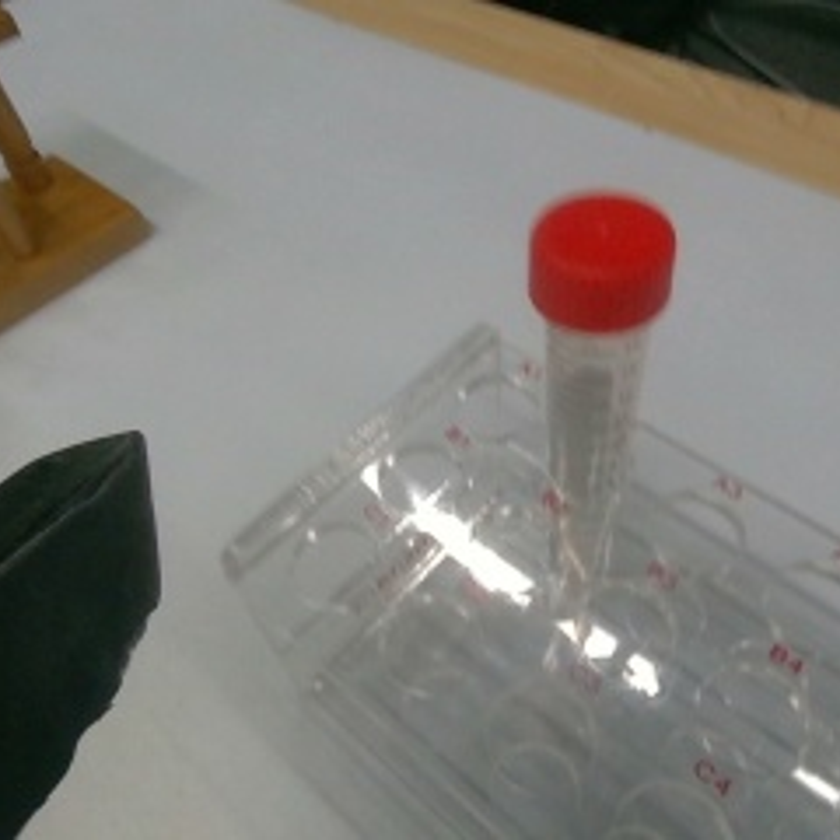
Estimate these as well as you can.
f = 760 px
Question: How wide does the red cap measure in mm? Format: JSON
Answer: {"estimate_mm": 19}

